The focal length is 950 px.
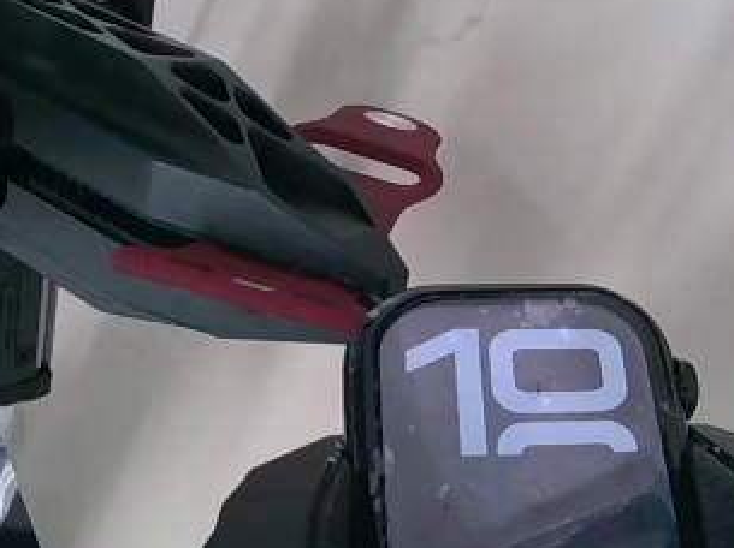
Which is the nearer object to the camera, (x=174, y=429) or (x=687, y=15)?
(x=687, y=15)

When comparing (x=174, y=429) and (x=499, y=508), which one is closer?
(x=499, y=508)

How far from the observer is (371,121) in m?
0.17

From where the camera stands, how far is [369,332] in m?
0.10

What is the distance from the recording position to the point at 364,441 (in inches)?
3.69

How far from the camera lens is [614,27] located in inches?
6.92

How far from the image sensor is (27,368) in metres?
0.20

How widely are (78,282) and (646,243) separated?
0.09 metres

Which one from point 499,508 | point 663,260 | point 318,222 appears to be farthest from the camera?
point 663,260

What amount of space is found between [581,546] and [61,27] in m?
0.09

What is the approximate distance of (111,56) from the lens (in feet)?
0.39

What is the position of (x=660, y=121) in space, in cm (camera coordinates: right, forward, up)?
(5.1, 16.4, 2.6)

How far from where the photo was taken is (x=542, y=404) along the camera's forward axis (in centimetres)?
9.5

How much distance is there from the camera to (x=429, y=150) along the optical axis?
7.16 inches

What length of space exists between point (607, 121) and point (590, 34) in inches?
0.75

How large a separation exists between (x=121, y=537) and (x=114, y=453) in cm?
2.6

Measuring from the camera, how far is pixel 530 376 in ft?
0.32

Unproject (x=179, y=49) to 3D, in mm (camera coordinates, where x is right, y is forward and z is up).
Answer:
(-24, 128, 29)

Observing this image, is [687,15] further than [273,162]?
Yes

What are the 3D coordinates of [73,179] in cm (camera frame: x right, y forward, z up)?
(-3.6, 12.1, 1.2)

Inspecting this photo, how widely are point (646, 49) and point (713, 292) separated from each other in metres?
0.05

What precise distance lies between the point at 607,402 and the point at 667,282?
67 millimetres

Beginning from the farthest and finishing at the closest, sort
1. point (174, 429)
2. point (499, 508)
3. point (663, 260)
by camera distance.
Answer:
point (174, 429) → point (663, 260) → point (499, 508)
